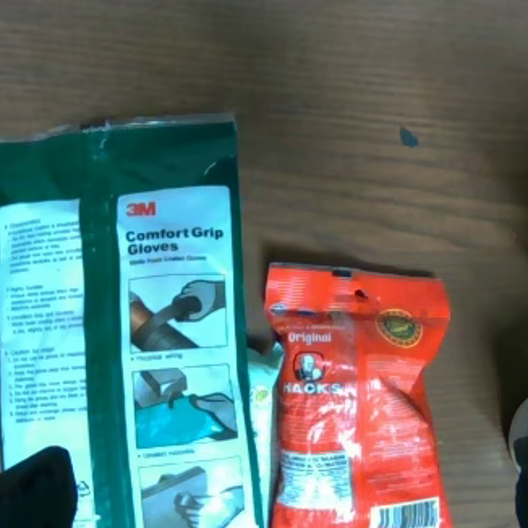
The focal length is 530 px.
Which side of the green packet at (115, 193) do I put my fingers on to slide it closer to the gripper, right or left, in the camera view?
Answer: left
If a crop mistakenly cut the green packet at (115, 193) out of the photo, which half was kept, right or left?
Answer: right
